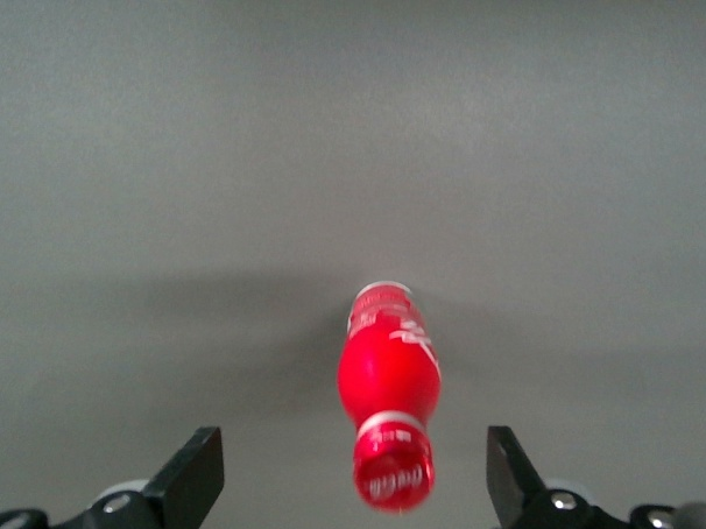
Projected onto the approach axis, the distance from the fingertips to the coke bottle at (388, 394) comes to 0.017 m.
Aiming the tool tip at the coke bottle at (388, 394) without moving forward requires 0.014 m to the right and 0.008 m up.
